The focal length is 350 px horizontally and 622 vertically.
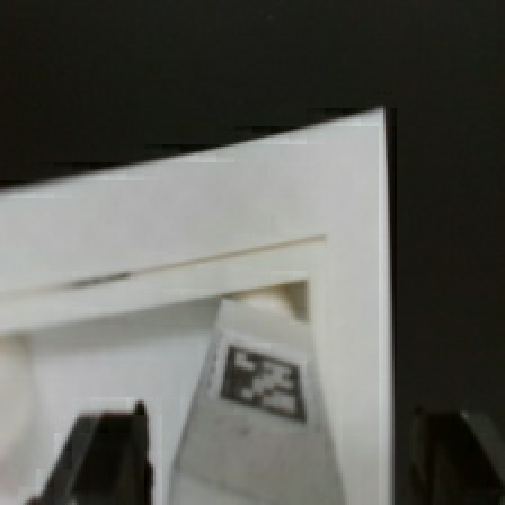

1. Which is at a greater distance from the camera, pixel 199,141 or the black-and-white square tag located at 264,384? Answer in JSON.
{"answer": "pixel 199,141"}
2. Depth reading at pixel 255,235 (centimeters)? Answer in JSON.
{"answer_cm": 11.9}
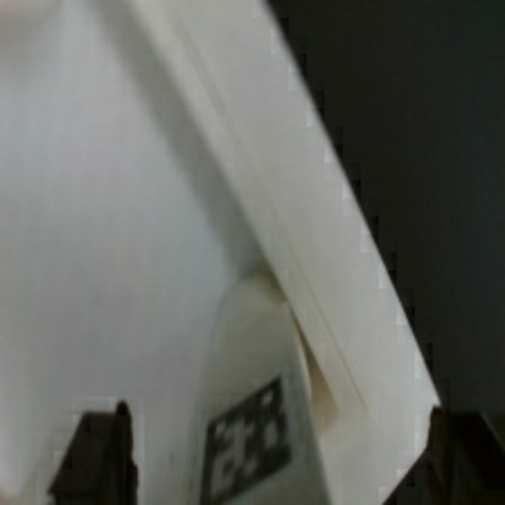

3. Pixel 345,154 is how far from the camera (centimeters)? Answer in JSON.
{"answer_cm": 13.4}
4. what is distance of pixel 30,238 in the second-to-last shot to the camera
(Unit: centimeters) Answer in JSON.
{"answer_cm": 12.2}
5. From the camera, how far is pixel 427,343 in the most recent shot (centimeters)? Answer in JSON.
{"answer_cm": 14.8}
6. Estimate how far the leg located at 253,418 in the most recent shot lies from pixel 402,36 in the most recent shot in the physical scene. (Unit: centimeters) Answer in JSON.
{"answer_cm": 9.5}
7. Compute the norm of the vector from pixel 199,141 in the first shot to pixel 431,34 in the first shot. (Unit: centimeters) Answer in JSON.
{"answer_cm": 9.3}
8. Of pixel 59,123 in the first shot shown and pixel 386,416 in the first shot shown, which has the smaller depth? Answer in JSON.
{"answer": "pixel 386,416 in the first shot shown"}
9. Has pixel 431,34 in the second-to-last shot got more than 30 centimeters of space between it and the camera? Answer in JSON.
{"answer": false}
